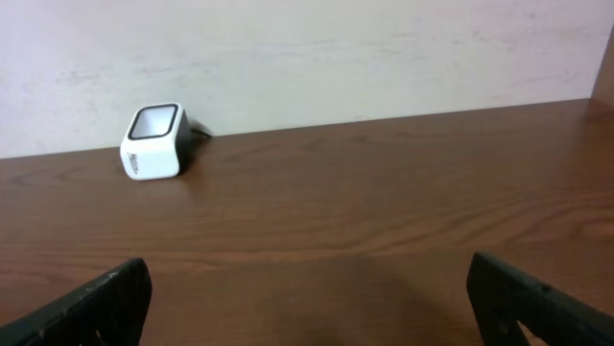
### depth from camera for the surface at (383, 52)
520 millimeters

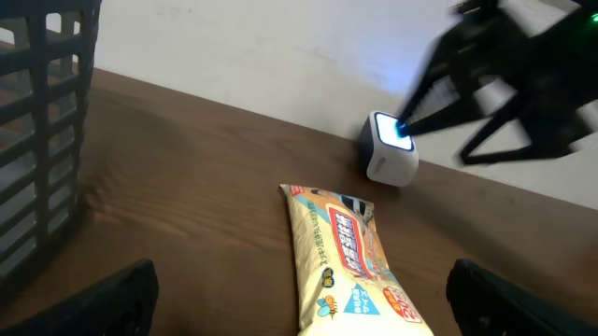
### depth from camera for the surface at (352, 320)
240 millimeters

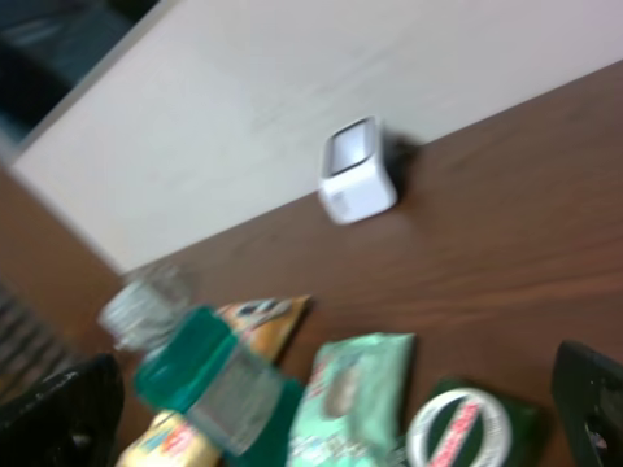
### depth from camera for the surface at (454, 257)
374 millimeters

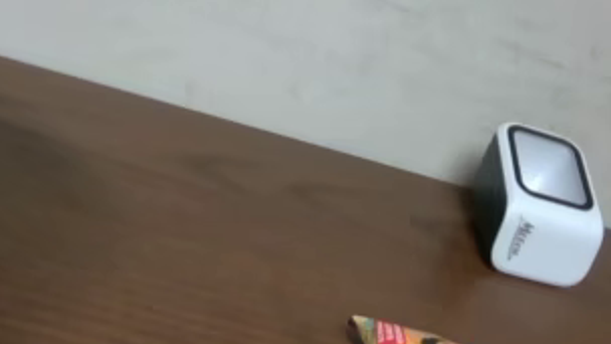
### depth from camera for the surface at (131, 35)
578 millimeters

